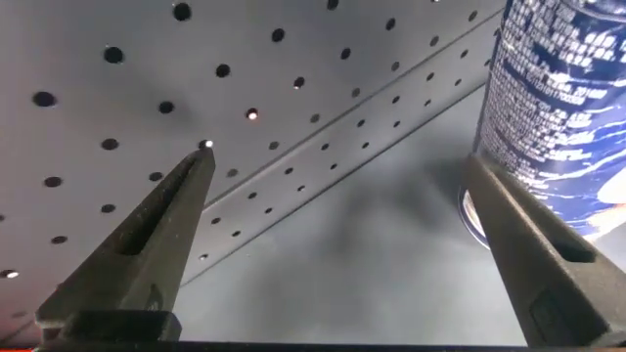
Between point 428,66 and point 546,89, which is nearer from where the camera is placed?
point 546,89

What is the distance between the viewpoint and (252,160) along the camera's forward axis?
0.158 m

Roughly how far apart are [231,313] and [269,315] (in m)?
0.024

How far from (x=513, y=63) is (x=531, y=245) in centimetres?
4.9

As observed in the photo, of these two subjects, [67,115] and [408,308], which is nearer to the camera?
[67,115]

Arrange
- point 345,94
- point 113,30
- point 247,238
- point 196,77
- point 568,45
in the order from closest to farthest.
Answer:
point 568,45
point 113,30
point 196,77
point 345,94
point 247,238

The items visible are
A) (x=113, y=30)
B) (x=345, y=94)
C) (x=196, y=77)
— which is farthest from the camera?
(x=345, y=94)

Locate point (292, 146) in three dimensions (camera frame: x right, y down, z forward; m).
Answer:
(-0.010, -0.017, 0.166)

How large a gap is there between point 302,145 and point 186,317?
126mm

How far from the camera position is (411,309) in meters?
0.167

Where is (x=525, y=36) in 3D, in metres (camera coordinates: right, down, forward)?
(0.050, -0.033, 0.074)

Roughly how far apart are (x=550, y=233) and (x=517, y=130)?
1.18 inches

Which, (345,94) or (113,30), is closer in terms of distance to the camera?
(113,30)

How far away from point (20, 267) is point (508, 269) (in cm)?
18.4

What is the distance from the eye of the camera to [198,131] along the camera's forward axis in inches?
5.12

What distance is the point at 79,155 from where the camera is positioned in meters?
0.112

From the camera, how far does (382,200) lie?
199mm

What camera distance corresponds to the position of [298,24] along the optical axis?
120 millimetres

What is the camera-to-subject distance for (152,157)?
0.128 metres

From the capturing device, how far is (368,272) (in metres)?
0.181

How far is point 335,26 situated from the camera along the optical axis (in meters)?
0.129

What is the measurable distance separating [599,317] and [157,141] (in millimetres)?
139

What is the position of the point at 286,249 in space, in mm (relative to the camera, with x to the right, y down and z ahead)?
(-16, 44, 198)
